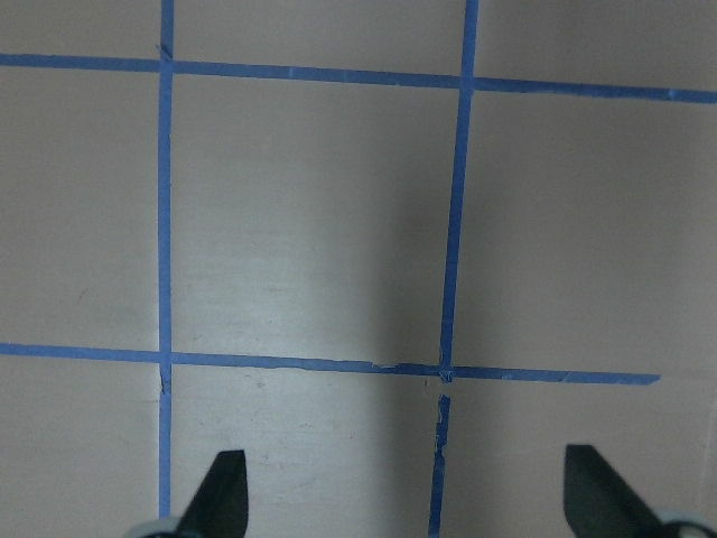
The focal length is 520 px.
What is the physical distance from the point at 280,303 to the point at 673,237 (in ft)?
1.069

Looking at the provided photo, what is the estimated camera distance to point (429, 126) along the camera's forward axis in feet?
1.343

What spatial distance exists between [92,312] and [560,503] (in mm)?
438

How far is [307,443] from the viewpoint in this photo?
1.492 ft

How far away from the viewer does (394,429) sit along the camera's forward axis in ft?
1.488

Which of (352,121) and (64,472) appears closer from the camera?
(352,121)

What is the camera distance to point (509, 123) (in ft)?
1.344

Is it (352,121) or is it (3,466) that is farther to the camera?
(3,466)

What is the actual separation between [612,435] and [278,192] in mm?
354

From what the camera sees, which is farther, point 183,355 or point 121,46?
point 183,355

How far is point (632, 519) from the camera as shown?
0.105m

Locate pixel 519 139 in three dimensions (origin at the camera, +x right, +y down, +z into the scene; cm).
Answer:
(11.9, -10.1, 41.2)

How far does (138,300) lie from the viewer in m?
0.432

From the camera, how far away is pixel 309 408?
44.9cm

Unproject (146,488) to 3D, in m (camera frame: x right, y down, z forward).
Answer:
(-0.195, 0.194, 0.461)

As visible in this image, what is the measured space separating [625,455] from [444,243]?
0.251m

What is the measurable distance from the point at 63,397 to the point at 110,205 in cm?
17.1

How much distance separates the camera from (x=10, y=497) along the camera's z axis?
0.461 metres

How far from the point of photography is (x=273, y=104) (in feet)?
1.331

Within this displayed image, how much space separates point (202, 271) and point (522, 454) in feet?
1.037

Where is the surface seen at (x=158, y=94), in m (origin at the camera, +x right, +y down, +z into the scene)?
(-0.161, -0.134, 0.403)
